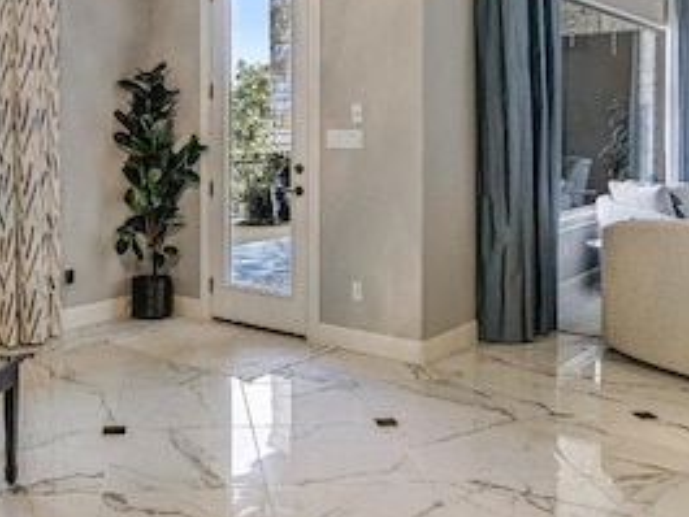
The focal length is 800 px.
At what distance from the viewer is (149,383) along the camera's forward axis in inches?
156

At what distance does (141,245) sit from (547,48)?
9.45ft

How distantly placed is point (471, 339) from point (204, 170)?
1.94m

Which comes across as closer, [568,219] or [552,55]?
[552,55]

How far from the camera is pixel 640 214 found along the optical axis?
554cm

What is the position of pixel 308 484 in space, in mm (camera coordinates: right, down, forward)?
(-146, 782, 2981)

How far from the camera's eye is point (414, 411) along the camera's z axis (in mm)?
3747

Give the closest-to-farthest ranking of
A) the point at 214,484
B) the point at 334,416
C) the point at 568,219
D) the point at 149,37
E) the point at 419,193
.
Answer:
the point at 214,484
the point at 334,416
the point at 419,193
the point at 149,37
the point at 568,219

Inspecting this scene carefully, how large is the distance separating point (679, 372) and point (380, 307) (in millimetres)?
1504

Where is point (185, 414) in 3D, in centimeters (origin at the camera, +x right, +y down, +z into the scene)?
(-71, 67, 358)

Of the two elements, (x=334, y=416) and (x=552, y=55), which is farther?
(x=552, y=55)

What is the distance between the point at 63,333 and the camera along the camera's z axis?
475cm

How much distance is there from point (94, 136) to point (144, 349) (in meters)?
1.40

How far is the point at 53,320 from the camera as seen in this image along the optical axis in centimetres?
458

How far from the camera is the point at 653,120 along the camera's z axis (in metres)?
8.39

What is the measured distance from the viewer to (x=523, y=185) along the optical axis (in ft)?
16.1

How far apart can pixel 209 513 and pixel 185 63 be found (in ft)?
10.5

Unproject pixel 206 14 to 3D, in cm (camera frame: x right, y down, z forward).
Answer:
(-89, -157, 493)

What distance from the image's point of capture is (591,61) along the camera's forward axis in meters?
7.14

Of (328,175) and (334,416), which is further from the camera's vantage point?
(328,175)

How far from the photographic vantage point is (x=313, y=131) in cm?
465

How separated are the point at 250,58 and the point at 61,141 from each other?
1.28 metres

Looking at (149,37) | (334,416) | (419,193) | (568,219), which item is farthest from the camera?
(568,219)
